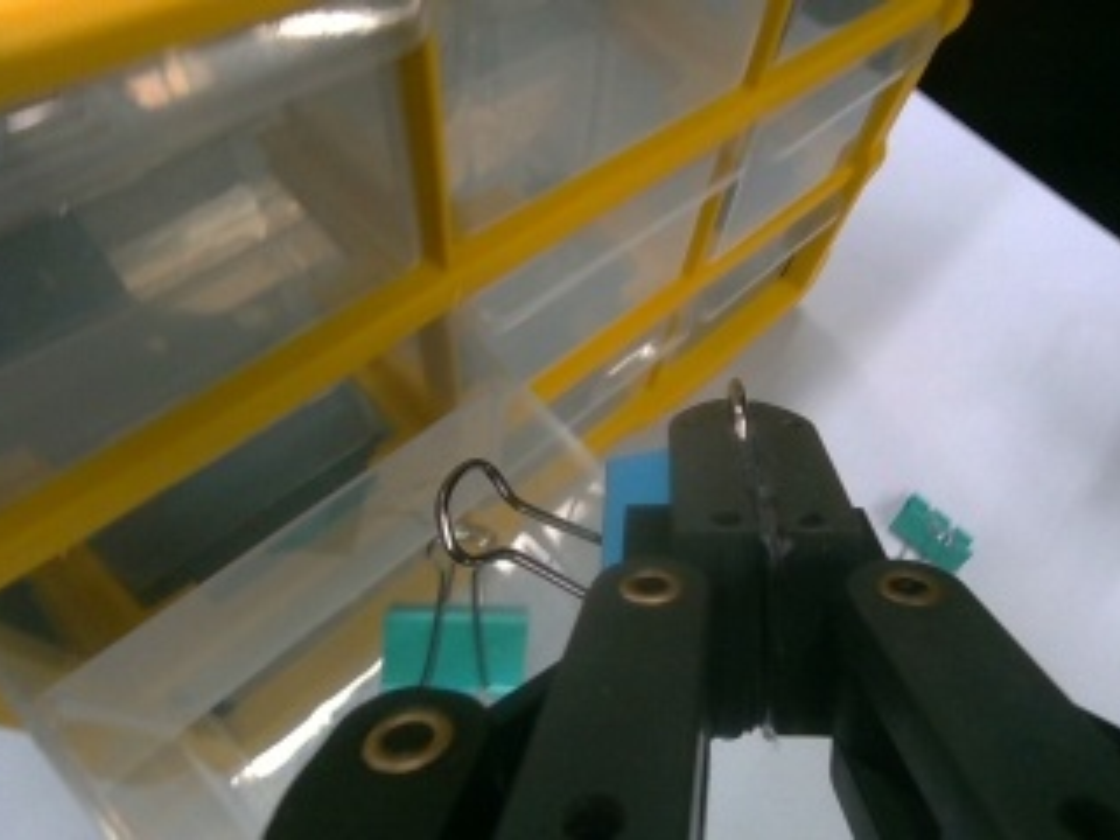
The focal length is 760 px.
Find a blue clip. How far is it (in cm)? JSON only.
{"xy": [635, 491], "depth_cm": 11.0}
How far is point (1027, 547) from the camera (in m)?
0.43
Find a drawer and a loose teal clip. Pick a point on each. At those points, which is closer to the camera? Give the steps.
Drawer: pixel (183, 701), depth: about 16.9 cm
Loose teal clip: pixel (932, 526), depth: about 41.3 cm
Depths: 16.9 < 41.3
Closer: drawer
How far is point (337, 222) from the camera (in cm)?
15.5
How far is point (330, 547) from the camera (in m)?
0.18
